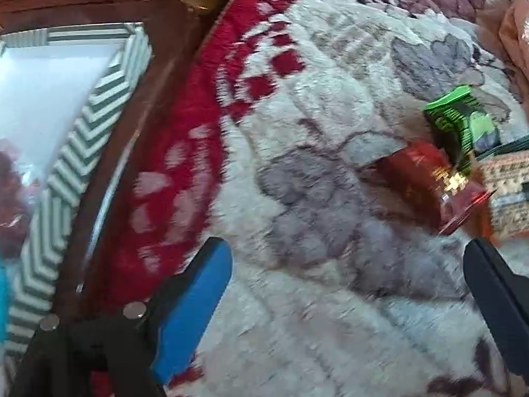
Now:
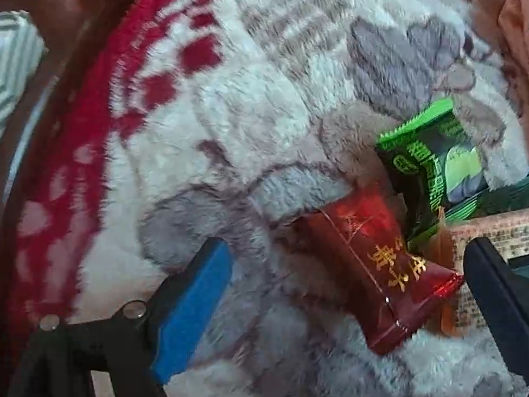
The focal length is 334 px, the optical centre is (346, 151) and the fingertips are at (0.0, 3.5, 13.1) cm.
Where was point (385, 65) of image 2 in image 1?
[419, 69]
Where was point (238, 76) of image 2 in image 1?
[320, 77]
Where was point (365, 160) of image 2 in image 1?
[415, 128]
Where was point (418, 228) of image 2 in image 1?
[457, 165]
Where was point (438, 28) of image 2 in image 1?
[453, 43]
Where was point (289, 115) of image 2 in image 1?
[360, 101]
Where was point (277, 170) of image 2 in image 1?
[357, 135]
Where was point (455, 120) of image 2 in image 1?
[473, 98]
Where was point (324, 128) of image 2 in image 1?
[384, 109]
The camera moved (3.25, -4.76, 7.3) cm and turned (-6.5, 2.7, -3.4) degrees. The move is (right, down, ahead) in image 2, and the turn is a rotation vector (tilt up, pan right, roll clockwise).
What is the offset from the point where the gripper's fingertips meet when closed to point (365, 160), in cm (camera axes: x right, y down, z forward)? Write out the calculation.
In image 1: (415, 128)
Lens distortion: small
Without the rotation = (415, 128) rotated by (6.5, -2.7, 3.4) degrees = (402, 94)
Parallax in y = 94 - 160 = -66 px
Pixels from centre = 94 - 151 = -57 px
Depth = (focal length × move down - pixels from centre × move ahead) / parallax = (334 × (-4.76) - (-57) × 7.3) / (-66) = (-1589.84 - (-416.1)) / (-66) = -1173.74 / (-66) = 17.8 cm
Right of the camera = (x - centre x) × depth / focal length = (365 - 346) × 17.8 / 334 = 1.0 cm
Down from the camera = (y - centre y) × depth / focal length = (160 - 151) × 17.8 / 334 = 0.5 cm
Offset = (right, down, depth) - fingertips = (1.0, 0.5, 17.8) - (0.0, 3.5, 13.1) = (1.0, -3.0, 4.7) cm
Between the fingers? no
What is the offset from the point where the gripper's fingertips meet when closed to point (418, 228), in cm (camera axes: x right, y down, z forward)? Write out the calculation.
In image 1: (457, 165)
Lens distortion: small
Without the rotation = (457, 165) rotated by (6.5, -2.7, 3.4) degrees = (440, 133)
Parallax in y = 133 - 228 = -95 px
Pixels from centre = 133 - 151 = -18 px
Depth = (focal length × move down - pixels from centre × move ahead) / parallax = (334 × (-4.76) - (-18) × 7.3) / (-95) = (-1589.84 - (-131.4)) / (-95) = -1458.44 / (-95) = 15.4 cm
Right of the camera ≈ 3.4 cm
Down from the camera ≈ 3.7 cm
Offset = (right, down, depth) - fingertips = (3.4, 3.7, 15.4) - (0.0, 3.5, 13.1) = (3.4, 0.2, 2.3) cm
Between the fingers? no
